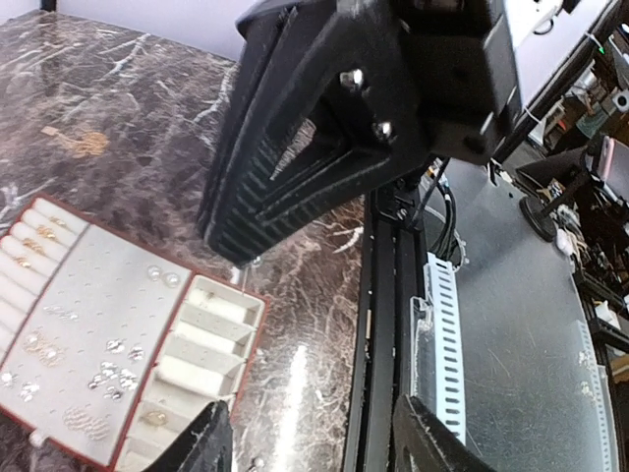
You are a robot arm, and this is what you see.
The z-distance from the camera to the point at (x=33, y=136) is twenty-six centimetres.
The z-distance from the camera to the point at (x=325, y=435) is twenty-two centimetres.
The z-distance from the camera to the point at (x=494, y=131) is nine centimetres.
